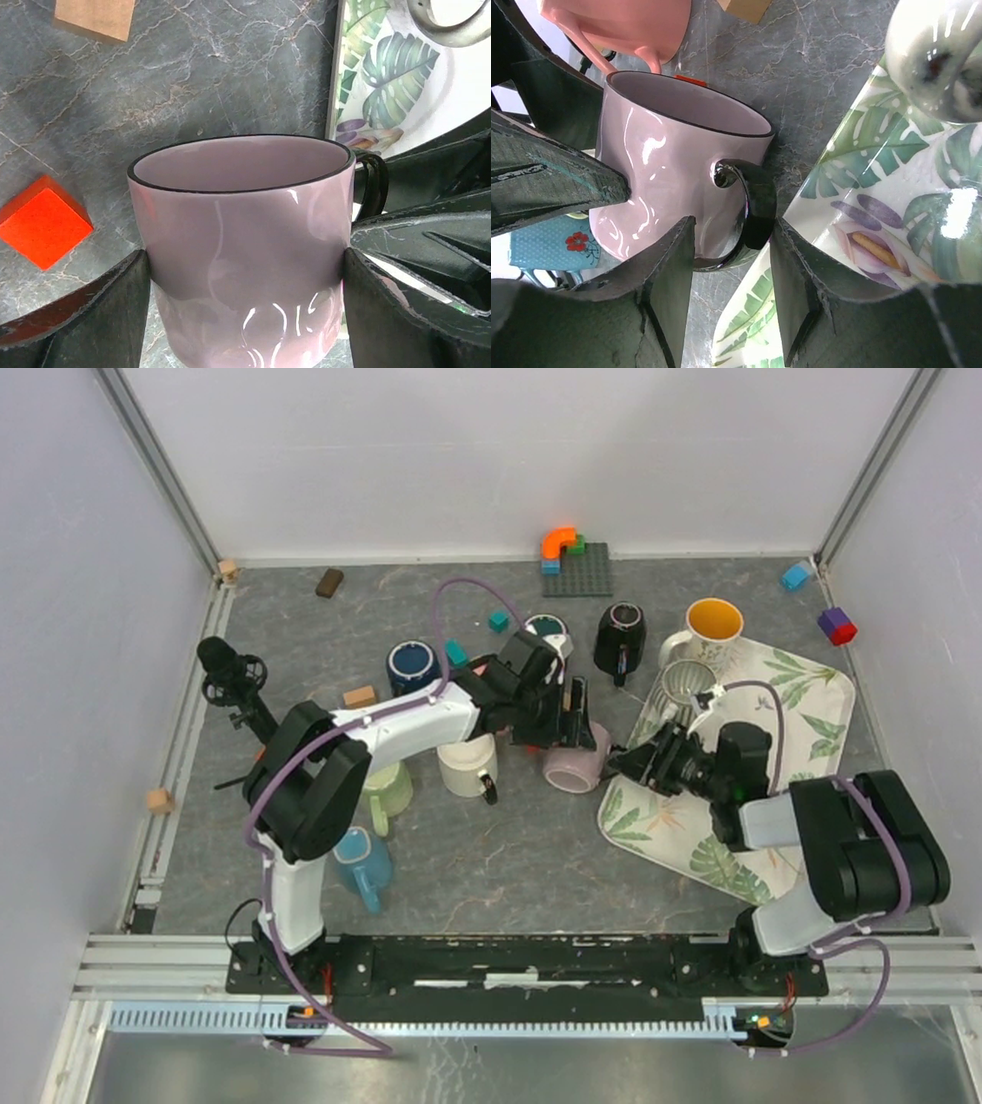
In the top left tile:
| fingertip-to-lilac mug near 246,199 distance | 1.7 inches |
